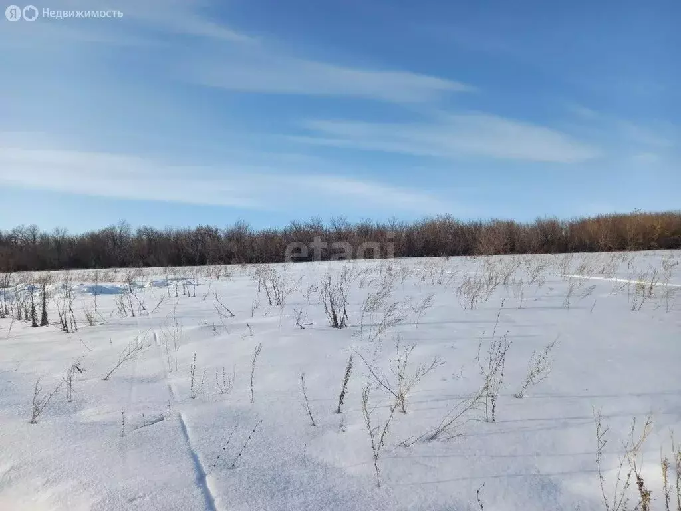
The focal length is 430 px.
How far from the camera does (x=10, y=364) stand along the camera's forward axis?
4.38 meters

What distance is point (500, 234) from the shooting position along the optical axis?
74.4ft

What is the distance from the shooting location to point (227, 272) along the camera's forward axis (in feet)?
44.6

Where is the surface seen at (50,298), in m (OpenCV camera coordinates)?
(-5.64, 0.83, 8.44)

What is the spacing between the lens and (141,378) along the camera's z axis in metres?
3.81

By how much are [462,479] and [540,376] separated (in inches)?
62.1

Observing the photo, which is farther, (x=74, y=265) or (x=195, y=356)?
(x=74, y=265)

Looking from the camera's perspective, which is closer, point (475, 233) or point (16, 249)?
point (475, 233)

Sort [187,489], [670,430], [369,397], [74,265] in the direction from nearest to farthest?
1. [187,489]
2. [670,430]
3. [369,397]
4. [74,265]

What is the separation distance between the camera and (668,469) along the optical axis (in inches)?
86.7

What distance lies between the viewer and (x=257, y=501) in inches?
79.2

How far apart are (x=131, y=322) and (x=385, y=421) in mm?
4763

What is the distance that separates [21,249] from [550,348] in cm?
3461

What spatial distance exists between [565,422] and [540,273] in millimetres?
8410

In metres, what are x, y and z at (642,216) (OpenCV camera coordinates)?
(16.57, -2.13, 23.77)

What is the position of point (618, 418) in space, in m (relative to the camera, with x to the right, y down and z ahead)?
(1.71, 1.00, 2.67)

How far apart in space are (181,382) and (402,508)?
2373mm

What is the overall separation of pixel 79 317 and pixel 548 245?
23021 mm

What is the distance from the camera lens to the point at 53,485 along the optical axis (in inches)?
83.2

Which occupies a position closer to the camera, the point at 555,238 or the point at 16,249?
the point at 555,238

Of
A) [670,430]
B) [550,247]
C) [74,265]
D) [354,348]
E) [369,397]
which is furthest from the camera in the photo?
[74,265]

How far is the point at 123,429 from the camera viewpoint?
2.65m

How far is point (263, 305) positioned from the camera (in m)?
7.26
